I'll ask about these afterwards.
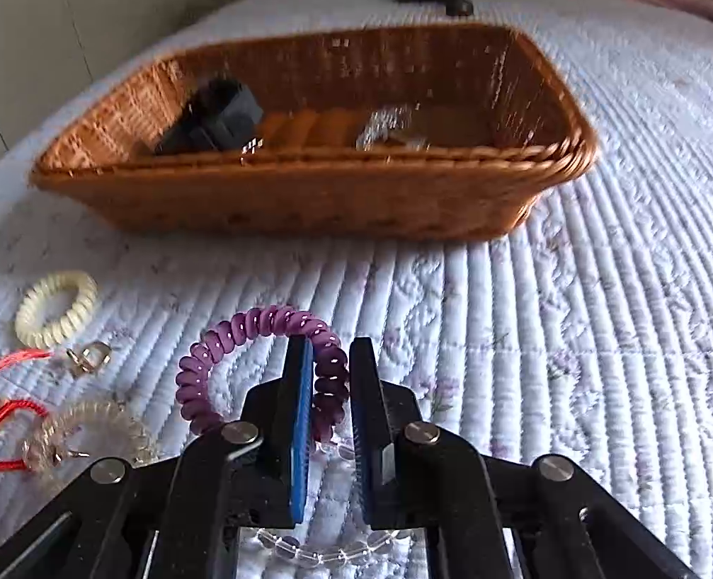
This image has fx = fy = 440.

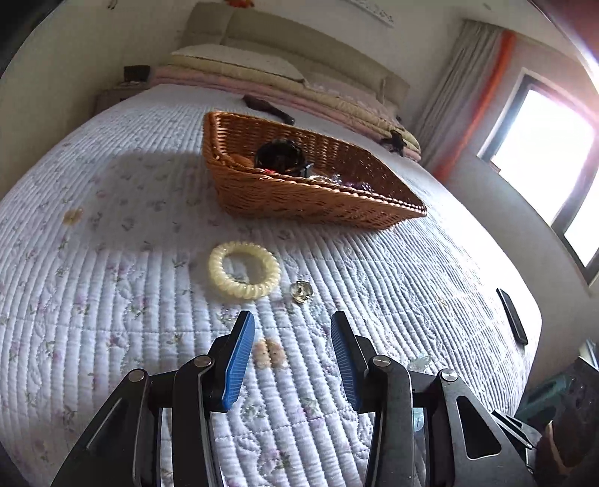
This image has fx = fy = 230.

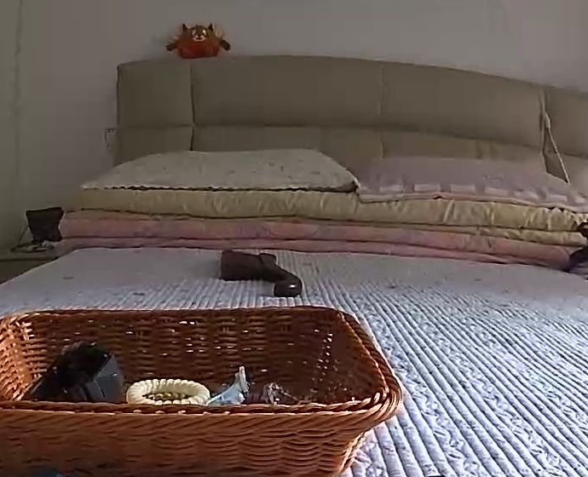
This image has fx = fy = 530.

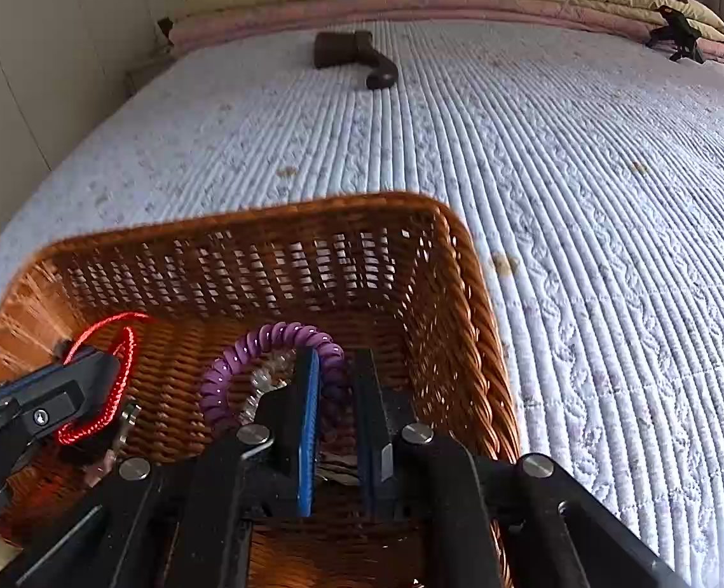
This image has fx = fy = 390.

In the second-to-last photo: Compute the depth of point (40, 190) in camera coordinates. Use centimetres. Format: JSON {"answer_cm": 201.2}
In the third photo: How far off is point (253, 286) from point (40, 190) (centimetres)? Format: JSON {"answer_cm": 156.3}
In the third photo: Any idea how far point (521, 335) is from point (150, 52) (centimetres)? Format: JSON {"answer_cm": 180.3}
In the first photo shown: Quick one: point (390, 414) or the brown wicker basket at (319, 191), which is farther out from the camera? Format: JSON {"answer": "brown wicker basket at (319, 191)"}
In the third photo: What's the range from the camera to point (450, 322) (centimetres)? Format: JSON {"answer_cm": 66.6}
